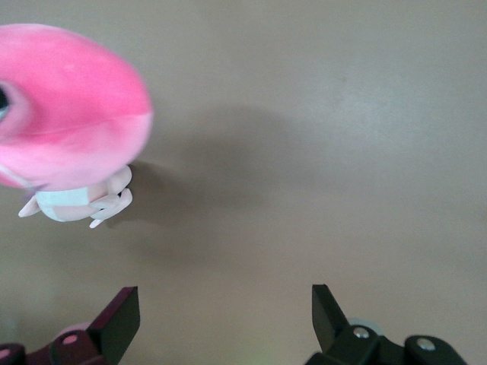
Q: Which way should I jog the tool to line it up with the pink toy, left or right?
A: Left, that's it.
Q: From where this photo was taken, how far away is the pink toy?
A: Roughly 9.2 inches.
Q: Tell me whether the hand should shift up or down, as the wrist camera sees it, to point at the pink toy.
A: Move the hand up.
